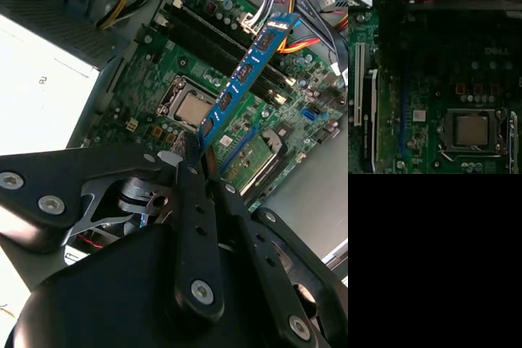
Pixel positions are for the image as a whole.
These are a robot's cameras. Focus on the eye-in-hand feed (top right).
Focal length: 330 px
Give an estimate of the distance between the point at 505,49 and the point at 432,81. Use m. about 0.085 m
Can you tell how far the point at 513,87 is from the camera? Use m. about 0.336 m
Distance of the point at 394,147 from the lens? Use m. about 0.328 m
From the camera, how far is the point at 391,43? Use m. about 0.316 m
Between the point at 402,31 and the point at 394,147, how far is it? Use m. about 0.121 m
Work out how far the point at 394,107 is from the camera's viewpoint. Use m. about 0.325 m
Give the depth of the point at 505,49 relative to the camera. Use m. about 0.338 m
